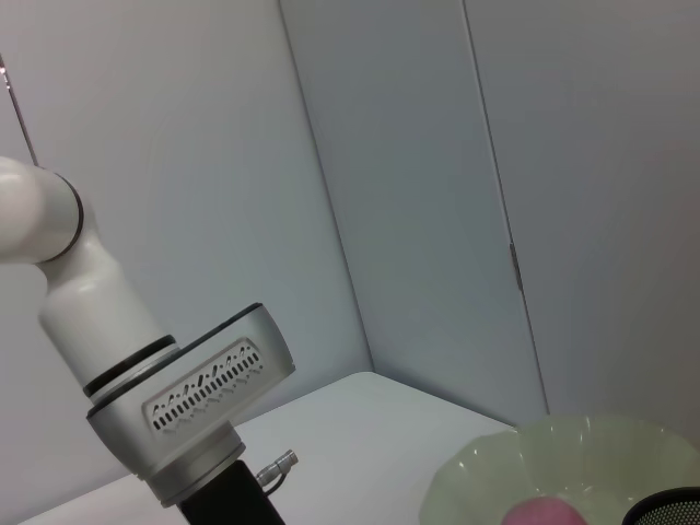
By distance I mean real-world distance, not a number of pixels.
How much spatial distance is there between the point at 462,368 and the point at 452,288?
0.104 meters

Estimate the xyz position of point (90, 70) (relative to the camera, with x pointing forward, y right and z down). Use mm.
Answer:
(787, -314, -228)

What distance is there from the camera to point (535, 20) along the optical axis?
1.678ft

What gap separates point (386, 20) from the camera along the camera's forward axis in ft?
2.236

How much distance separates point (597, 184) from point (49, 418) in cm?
67.7

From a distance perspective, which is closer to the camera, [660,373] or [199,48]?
[660,373]

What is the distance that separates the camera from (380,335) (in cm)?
94.2

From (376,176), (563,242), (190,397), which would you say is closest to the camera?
(190,397)

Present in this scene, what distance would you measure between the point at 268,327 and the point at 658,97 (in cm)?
29.6

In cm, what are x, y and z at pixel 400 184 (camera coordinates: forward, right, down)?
(76.1, 5.0, -9.2)

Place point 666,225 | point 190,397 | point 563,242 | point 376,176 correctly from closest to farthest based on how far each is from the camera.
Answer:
1. point 190,397
2. point 666,225
3. point 563,242
4. point 376,176

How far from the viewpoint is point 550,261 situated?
58.3 centimetres

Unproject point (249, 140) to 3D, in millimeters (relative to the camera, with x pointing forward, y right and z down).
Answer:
(891, -144, -166)

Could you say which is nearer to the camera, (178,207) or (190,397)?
(190,397)

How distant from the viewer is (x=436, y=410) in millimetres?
801

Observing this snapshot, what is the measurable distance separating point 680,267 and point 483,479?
0.236 metres

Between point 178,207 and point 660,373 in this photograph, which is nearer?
point 660,373

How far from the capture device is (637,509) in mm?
373

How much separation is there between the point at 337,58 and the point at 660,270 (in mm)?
468

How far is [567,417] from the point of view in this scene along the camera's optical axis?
0.630 metres

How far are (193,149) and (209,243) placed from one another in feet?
0.406

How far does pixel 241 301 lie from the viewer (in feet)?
2.984

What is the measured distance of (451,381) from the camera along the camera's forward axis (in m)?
0.805
